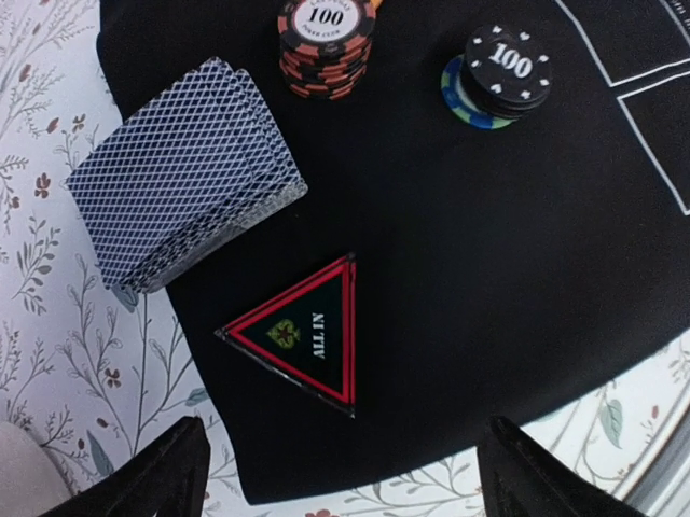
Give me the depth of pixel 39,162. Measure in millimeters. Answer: Roughly 173 mm.
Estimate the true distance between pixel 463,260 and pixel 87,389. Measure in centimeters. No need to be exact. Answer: I'd say 21 cm.
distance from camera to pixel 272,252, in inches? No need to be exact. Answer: That's 6 in.
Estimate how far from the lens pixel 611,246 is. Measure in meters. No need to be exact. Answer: About 0.14 m.
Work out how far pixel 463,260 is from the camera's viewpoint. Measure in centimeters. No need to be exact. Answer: Pixel 463,260 sits about 15 cm away.
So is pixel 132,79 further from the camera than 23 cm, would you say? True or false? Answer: False
